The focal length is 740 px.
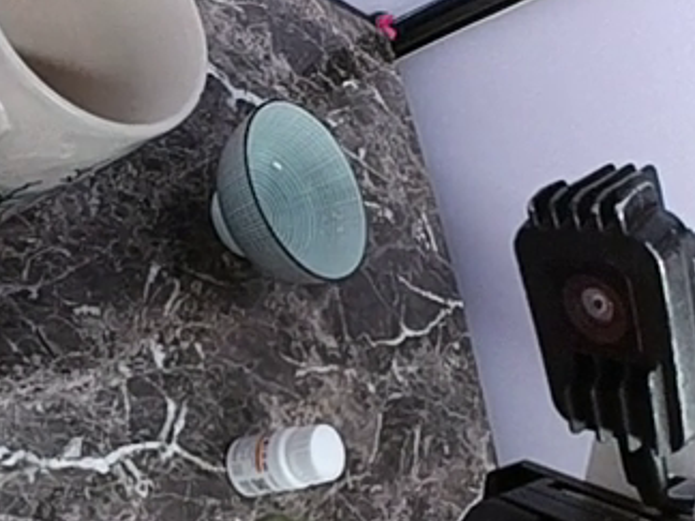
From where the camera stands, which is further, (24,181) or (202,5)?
(202,5)

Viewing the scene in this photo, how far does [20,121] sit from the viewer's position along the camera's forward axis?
188 mm

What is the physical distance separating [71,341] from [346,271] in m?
0.170

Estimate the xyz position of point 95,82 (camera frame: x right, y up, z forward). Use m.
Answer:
(-0.092, 0.067, 0.257)

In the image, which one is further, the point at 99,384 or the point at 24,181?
the point at 99,384

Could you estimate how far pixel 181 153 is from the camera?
431 mm

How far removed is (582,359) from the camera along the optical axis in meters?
0.144

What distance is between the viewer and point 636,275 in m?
0.125

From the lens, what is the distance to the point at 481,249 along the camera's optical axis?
777 mm

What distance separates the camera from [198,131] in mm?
449

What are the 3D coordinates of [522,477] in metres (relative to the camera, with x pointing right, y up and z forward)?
(0.048, -0.058, 0.191)

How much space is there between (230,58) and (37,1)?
0.888ft

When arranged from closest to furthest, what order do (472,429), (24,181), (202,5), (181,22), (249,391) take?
(24,181) < (181,22) < (249,391) < (202,5) < (472,429)

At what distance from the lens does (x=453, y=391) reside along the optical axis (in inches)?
24.89

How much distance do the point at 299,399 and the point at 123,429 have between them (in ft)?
0.462

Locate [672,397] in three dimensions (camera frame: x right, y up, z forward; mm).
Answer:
(62, -25, 130)

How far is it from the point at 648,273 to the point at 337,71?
0.541 meters

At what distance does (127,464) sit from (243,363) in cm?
10.8

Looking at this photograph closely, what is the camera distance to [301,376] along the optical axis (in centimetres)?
46.0

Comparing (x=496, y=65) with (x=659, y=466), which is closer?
(x=659, y=466)

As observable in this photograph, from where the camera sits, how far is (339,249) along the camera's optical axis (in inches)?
17.71

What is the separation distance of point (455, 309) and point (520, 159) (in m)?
0.191

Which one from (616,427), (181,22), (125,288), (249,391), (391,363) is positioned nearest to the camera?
(616,427)
